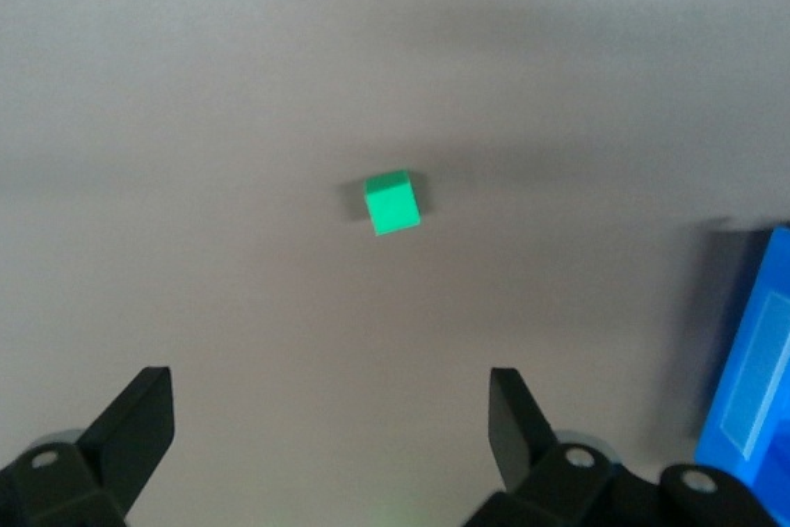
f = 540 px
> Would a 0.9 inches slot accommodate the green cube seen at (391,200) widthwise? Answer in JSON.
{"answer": false}
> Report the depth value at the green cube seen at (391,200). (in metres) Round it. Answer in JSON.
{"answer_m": 0.41}
